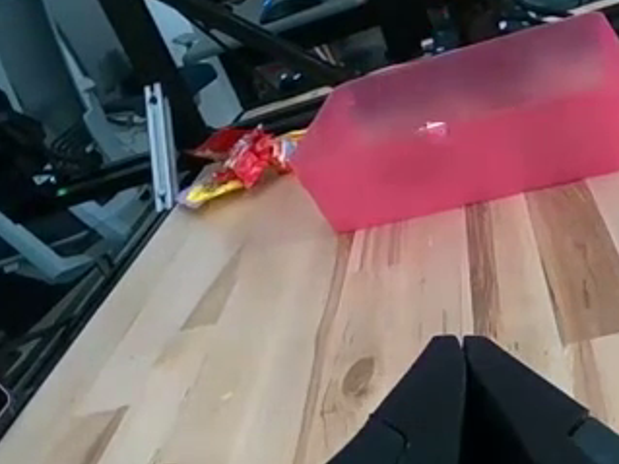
Of point (76,352) and point (445,131), which sits deeper in the scene? Return JSON.
Answer:
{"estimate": "point (76,352)"}
Tell me if point (592,175) is nearer to the camera than 20 centimeters. Return JSON.
Answer:
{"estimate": false}
Tell me how far into the scene point (371,33) sits, measured from the camera. Report lengths in cm. Return JSON.
Answer:
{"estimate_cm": 118.4}
Give me the range from the camera to point (68,165). Report lengths in cm. Return JSON.
Answer:
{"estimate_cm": 92.2}
What's the distance from my viewpoint to point (45,439) (cm)? Return JSON.
Answer:
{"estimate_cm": 41.7}
I want to know how far point (49,406) is from the camera. Report lengths in cm. Return JSON.
Answer:
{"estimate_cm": 45.0}
how far point (76,352) from point (592,175)
Report lengths in cm. Return JSON.
Answer:
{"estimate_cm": 40.3}
Point (445,131) and point (371,33): distance (cm)? Return JSON.
Answer:
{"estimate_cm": 81.3}
